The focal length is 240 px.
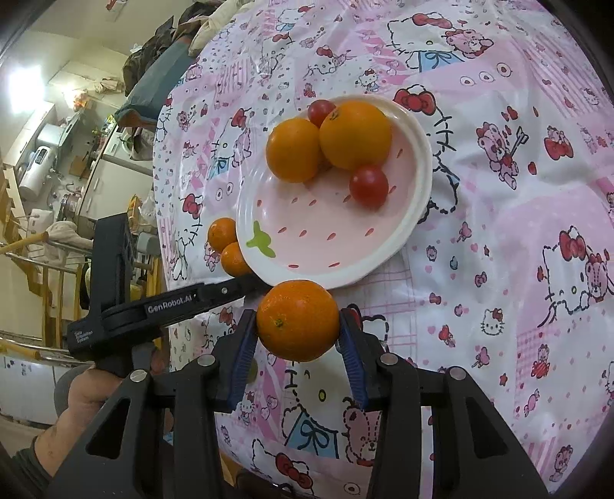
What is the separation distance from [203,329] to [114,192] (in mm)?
2508

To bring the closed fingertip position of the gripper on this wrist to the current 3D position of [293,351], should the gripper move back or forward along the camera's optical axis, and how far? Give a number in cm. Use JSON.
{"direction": "back", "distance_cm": 2.5}

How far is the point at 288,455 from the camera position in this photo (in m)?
0.15

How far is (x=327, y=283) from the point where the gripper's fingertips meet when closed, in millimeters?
43

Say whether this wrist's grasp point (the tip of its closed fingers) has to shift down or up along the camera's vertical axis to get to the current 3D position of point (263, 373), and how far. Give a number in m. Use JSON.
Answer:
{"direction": "down", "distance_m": 0.078}

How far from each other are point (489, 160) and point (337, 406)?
0.689 ft

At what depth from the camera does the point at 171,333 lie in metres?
0.31

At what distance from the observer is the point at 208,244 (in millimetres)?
305

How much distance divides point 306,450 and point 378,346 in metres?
0.14

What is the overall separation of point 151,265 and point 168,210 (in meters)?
1.16

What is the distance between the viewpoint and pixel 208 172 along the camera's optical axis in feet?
1.10

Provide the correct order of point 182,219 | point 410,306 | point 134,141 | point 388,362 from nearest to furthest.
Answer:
point 388,362
point 410,306
point 182,219
point 134,141

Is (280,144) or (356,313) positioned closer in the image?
(356,313)

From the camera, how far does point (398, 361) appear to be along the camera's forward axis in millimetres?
74

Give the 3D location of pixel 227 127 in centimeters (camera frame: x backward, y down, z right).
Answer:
(-34.5, -21.6, -11.8)

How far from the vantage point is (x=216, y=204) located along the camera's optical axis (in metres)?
0.31

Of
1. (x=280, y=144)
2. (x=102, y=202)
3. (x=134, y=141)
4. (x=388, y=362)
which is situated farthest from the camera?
(x=102, y=202)

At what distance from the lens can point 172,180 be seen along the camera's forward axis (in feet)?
1.44

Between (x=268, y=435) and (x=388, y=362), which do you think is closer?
(x=388, y=362)

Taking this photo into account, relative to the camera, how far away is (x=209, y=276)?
0.935ft

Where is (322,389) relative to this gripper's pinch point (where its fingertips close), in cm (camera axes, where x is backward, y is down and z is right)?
(-3.2, 6.6, 1.8)

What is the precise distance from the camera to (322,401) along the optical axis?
15.7cm

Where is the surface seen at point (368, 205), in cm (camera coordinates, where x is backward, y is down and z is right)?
(-17.5, -3.9, 5.5)

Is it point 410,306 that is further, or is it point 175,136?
point 175,136

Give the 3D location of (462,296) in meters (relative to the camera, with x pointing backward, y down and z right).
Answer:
(-0.124, 0.026, 0.106)

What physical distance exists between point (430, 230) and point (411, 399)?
0.408 feet

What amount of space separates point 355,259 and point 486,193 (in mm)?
111
